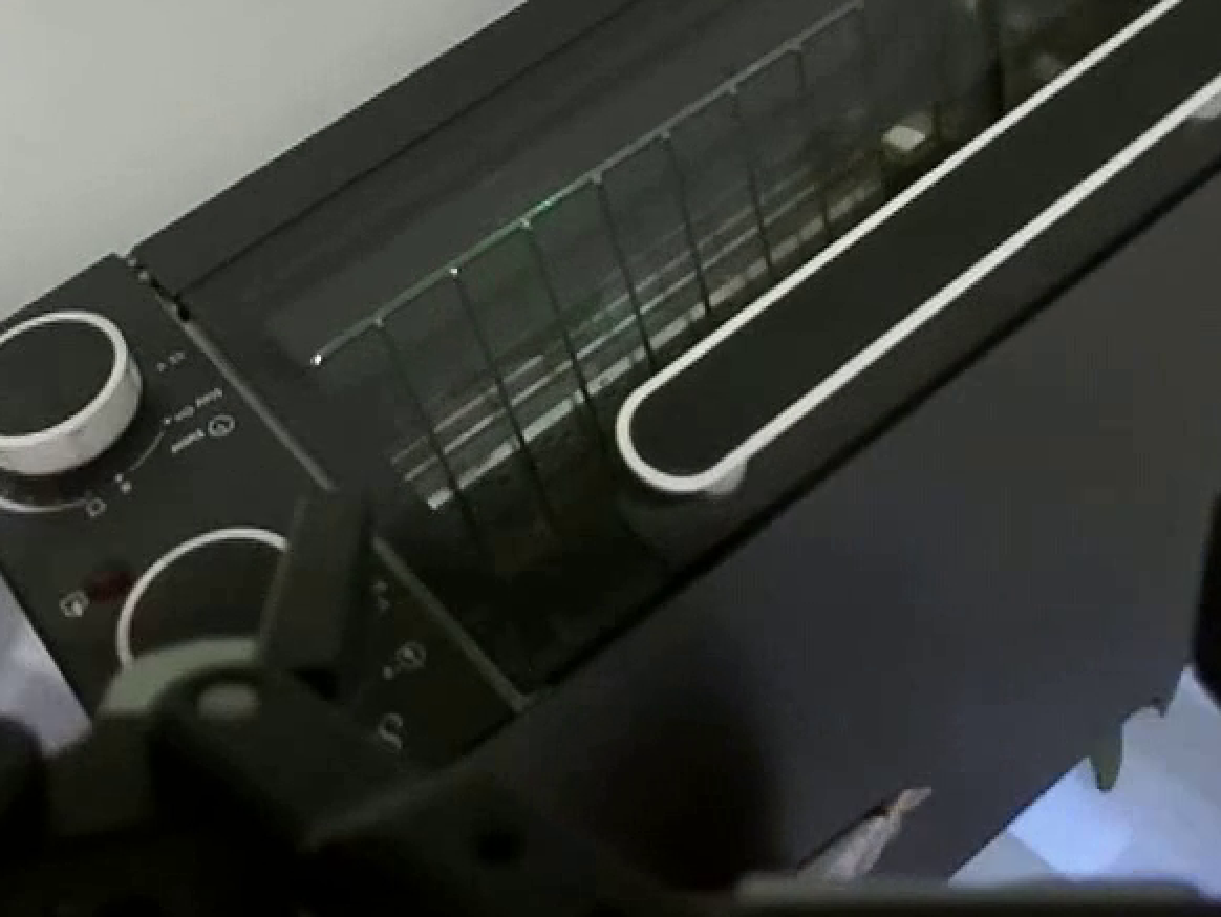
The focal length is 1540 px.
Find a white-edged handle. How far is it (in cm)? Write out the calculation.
Pixel: (974, 217)
Edge pixels: (939, 164), (1011, 256)
Size in the image = sqrt((1011 - 939)**2 + (256 - 164)**2) = 117 px
Real size ~ 2.7 cm
Distance = focal length * real size / size in the image = 1540 * 2.7 / 117 = 35.5 cm
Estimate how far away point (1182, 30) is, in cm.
36.4
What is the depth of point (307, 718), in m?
0.113
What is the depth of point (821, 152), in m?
0.467
